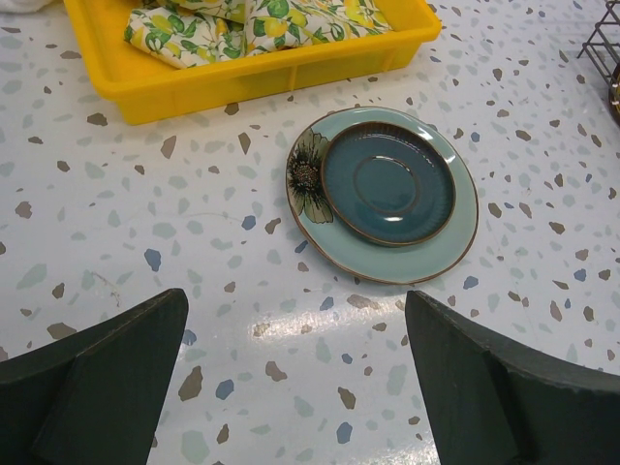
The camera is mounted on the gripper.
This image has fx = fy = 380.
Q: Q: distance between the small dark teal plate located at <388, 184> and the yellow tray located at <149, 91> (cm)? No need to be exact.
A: Straight line: 24cm.
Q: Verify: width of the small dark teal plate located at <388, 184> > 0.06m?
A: yes
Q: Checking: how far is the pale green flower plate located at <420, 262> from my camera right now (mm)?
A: 347mm.
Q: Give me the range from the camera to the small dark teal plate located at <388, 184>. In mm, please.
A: Looks like 382mm.
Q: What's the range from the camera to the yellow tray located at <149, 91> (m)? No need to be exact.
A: Roughly 0.32m from the viewpoint.
